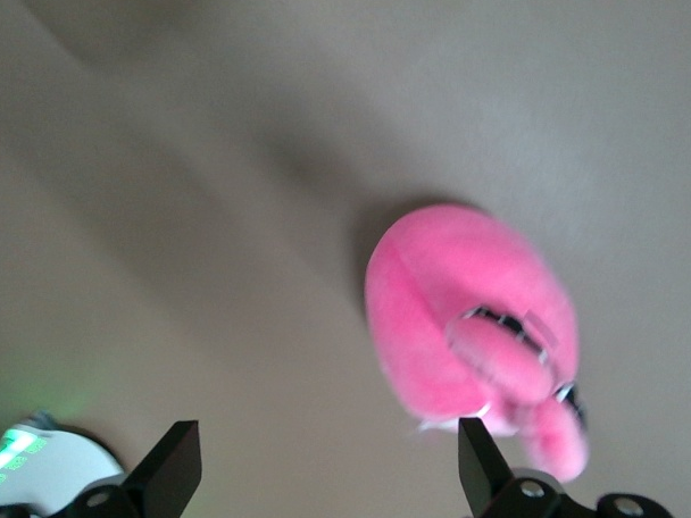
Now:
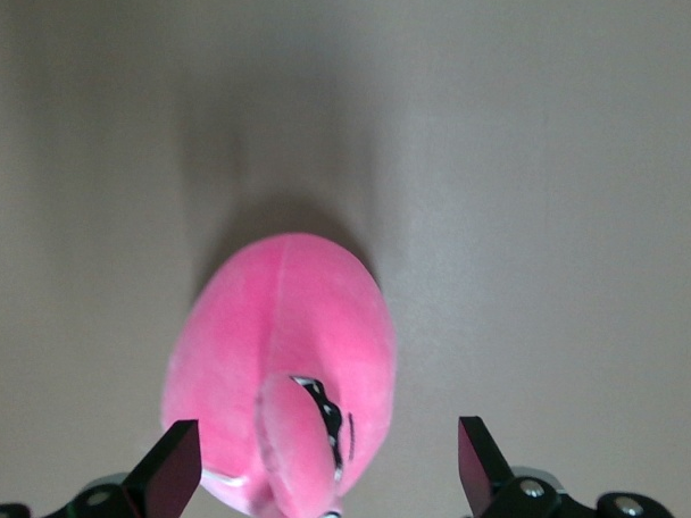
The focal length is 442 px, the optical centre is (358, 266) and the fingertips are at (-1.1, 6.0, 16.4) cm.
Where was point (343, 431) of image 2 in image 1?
[527, 326]
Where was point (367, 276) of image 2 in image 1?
[466, 210]
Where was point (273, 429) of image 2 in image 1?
[471, 354]
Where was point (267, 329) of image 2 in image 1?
[423, 300]
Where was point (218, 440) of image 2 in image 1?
[451, 393]
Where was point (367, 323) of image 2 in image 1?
[489, 242]
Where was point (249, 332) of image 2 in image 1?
[413, 310]
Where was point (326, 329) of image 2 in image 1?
[463, 270]
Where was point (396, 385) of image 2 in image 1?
[552, 270]
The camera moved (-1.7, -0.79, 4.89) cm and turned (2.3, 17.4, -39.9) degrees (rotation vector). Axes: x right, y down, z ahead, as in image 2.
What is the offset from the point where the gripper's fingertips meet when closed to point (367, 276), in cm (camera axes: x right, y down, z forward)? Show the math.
In image 1: (466, 210)
Lens distortion: small
With the camera's turn undone = (466, 210) rotated by (-2.3, -17.4, 39.9) degrees = (344, 263)
Shift in x = 344 - 367 = -23 px
Pixels from centre = 344 - 358 = -14 px
Depth = (focal length · move right - pixels from centre · move ahead) / shift = (442 · (-1.7) - (-14) · 4.89) / (-23) = (-751.4 - (-68.46)) / (-23) = -682.94 / (-23) = 29.7 cm
Right of the camera = (x - centre x) · depth / focal length = (367 - 358) · 29.7 / 442 = 0.6 cm
Down from the camera = (y - centre y) · depth / focal length = (276 - 266) · 29.7 / 442 = 0.7 cm
From the fingertips = (right, down, depth) - fingertips = (0.6, 0.7, 29.7) - (-1.1, 6.0, 16.4) = (1.7, -5.3, 13.3) cm
Would closing now pinch that exact spot? no
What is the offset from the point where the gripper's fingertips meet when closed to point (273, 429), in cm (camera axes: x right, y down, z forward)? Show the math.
In image 1: (471, 354)
Lens distortion: small
With the camera's turn undone = (471, 354) rotated by (-2.3, -17.4, 39.9) degrees = (257, 378)
Shift in y = 378 - 429 = -51 px
Pixels from centre = 378 - 266 = 112 px
Depth = (focal length · move down - pixels from centre · move ahead) / shift = (442 · (-0.79) - 112 · 4.89) / (-51) = (-349.18 - 547.68) / (-51) = -896.86 / (-51) = 17.6 cm
Right of the camera = (x - centre x) · depth / focal length = (273 - 358) · 17.6 / 442 = -3.4 cm
Down from the camera = (y - centre y) · depth / focal length = (429 - 266) · 17.6 / 442 = 6.5 cm
From the fingertips = (right, down, depth) - fingertips = (-3.4, 6.5, 17.6) - (-1.1, 6.0, 16.4) = (-2.3, 0.5, 1.2) cm
Would closing now pinch that exact spot? maybe
